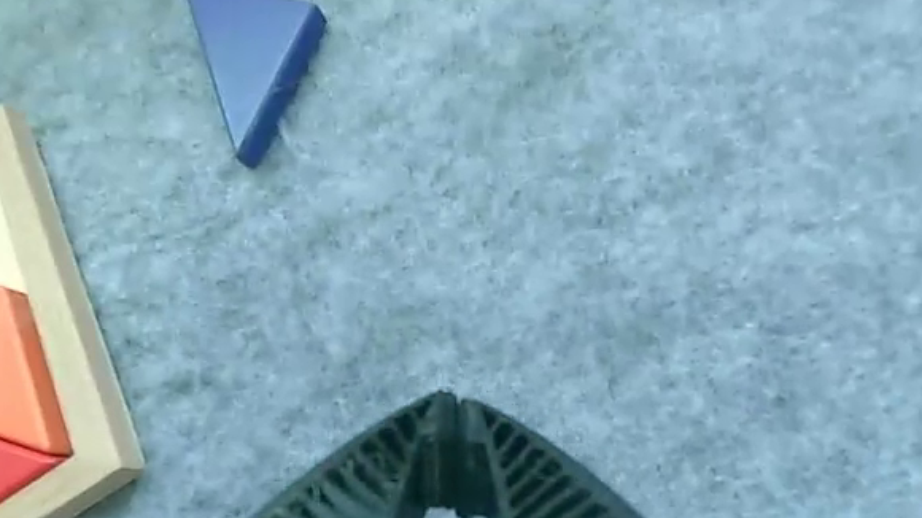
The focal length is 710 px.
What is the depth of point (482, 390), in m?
0.156
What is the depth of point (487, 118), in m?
0.178
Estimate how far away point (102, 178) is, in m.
0.202
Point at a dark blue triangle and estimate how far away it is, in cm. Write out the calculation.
Position in the image: (256, 46)
Edges: (210, 75), (320, 41)
Size in pixels = √((320 − 210)² + (75 − 41)²) = 115 px
Real size ≈ 3.1 cm
Distance = focal length × real size ÷ size in pixels = 710 × 3.1 ÷ 115 = 19.1 cm
